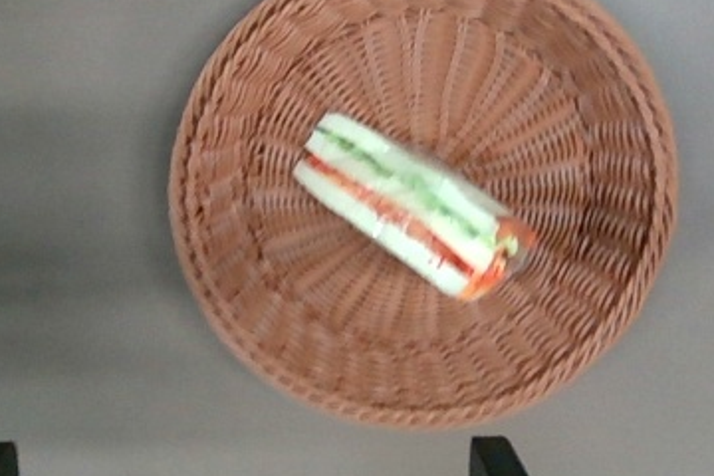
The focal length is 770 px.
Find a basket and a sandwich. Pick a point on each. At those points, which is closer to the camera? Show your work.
Basket: at (298, 106), depth ≈ 47.1 cm
Sandwich: at (417, 205), depth ≈ 39.8 cm
Compare the depths: 39.8 < 47.1
Answer: sandwich
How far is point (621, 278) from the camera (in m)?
0.469
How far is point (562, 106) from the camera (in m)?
0.472
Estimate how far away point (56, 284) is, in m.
0.521
